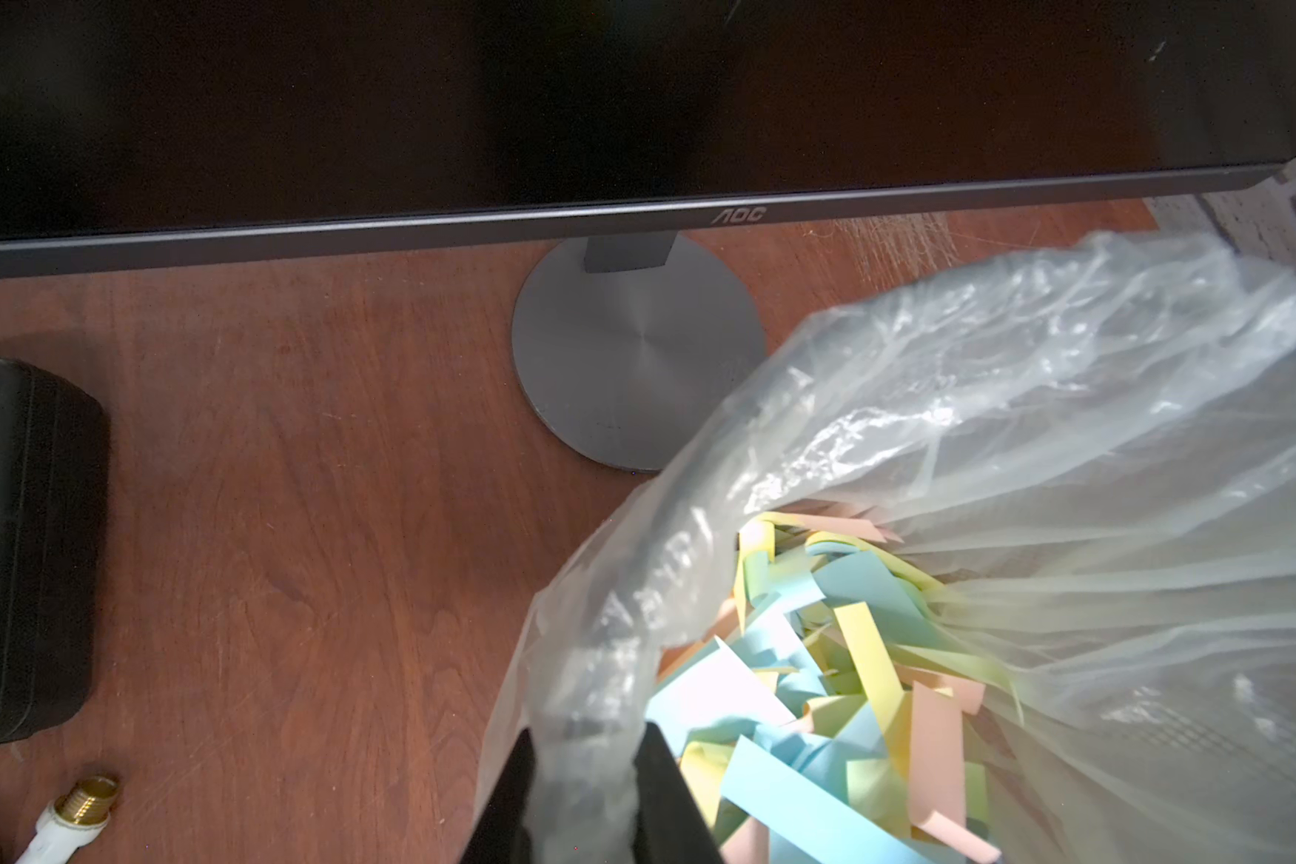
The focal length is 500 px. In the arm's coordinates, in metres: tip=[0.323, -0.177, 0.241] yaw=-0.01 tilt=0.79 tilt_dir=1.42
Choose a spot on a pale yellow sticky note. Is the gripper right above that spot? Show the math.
Pale yellow sticky note: at (704, 760)
Going straight down, the gripper lands at: (595, 732)
Error right in the picture ≈ 0.050 m
Error up in the picture ≈ -0.024 m
Picture right, in the arm's axes = (cos(yaw), sin(yaw)) = (cos(-0.01), sin(-0.01)) = (1.000, -0.010)
Picture up, in the arm's axes = (-sin(yaw), cos(yaw)) = (0.010, 1.000)
Move = error right × picture right + error up × picture up = 0.050 × (1.000, -0.010) + (-0.024) × (0.010, 1.000) = (0.050, -0.025) m
Target = tip + move = (0.323, -0.177) + (0.050, -0.025) = (0.373, -0.202) m
Length of the move = √(0.050² + (-0.025)²) = 0.056 m
Lined up (within 0.02 m)? 0.056 ≥ 0.02, so no
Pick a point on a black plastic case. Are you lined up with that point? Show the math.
Black plastic case: at (24, 600)
Going straight down, the gripper lands at: (595, 732)
Error right in the picture ≈ -0.258 m
Error up in the picture ≈ 0.029 m
Picture right, in the arm's axes = (cos(yaw), sin(yaw)) = (cos(-0.01), sin(-0.01)) = (1.000, -0.010)
Picture up, in the arm's axes = (-sin(yaw), cos(yaw)) = (0.010, 1.000)
Move = error right × picture right + error up × picture up = -0.258 × (1.000, -0.010) + 0.029 × (0.010, 1.000) = (-0.258, 0.032) m
Target = tip + move = (0.323, -0.177) + (-0.258, 0.032) = (0.065, -0.145) m
Length of the move = √((-0.258)² + 0.032²) = 0.260 m
Lined up (within 0.02 m)? 0.260 ≥ 0.02, so no
